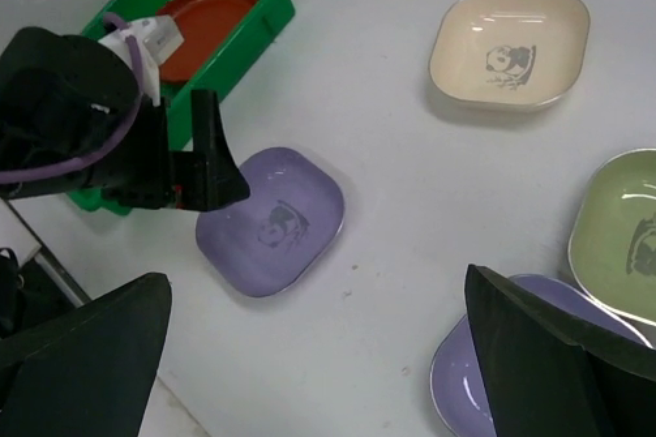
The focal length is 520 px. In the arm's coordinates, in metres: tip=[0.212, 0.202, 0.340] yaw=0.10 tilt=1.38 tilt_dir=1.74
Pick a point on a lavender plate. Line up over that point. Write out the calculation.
Lavender plate: pixel (261, 241)
Spot straight below the gripper: (450, 412)
Offset right in the image ≈ -0.176 m
Offset up in the image ≈ 0.176 m
Image right, in the arm's axes = (cos(yaw), sin(yaw)) = (cos(0.10), sin(0.10)) = (0.995, 0.100)
Image up, in the arm's axes = (-sin(yaw), cos(yaw)) = (-0.100, 0.995)
Move = offset right × image right + offset up × image up = -0.176 × (0.995, 0.100) + 0.176 × (-0.100, 0.995) = (-0.193, 0.158) m
New position = tip + move = (0.212, 0.202) + (-0.193, 0.158) = (0.019, 0.360) m
Length of the move = √((-0.193)² + 0.158²) = 0.249 m
Already lined up (within 0.02 m)? 0.249 ≥ 0.02, so no
